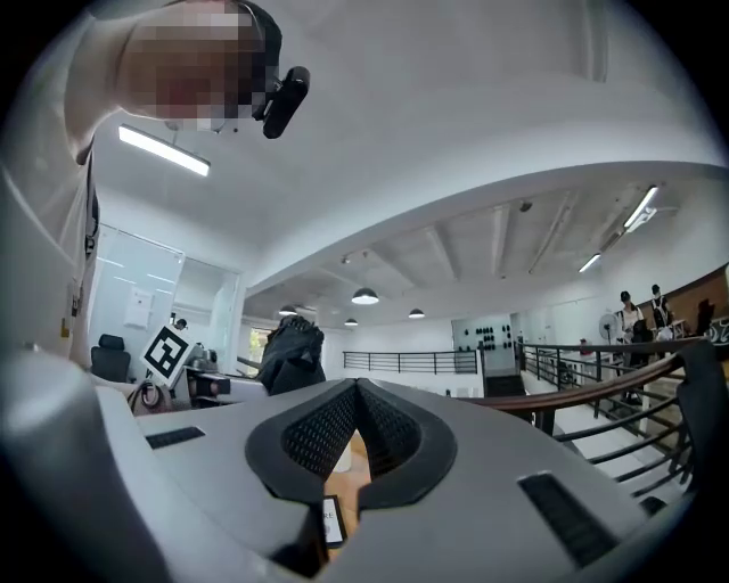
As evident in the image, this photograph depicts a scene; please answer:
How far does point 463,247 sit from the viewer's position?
4.142 meters

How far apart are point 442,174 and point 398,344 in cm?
654.6

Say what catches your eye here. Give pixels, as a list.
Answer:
- umbrella (293, 354)
- framed card (332, 523)

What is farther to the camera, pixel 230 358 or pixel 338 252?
pixel 230 358

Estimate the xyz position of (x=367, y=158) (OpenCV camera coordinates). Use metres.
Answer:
(0.035, -1.434, 1.604)

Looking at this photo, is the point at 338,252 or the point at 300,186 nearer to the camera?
the point at 338,252

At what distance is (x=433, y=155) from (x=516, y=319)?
7509 mm

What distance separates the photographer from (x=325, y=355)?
23.480ft

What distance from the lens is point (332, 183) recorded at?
1.861m

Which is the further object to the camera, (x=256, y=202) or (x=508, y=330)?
(x=508, y=330)

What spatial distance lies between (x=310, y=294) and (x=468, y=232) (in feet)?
17.639

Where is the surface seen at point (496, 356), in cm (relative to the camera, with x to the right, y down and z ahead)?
(524.7, 264.4, 561.5)

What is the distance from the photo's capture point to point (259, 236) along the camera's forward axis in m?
2.839

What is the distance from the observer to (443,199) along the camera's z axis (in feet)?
3.361

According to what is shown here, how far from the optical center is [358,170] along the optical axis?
1645 mm

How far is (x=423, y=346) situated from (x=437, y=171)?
6.331 meters

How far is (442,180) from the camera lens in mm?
1052

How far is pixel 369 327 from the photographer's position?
764.5cm
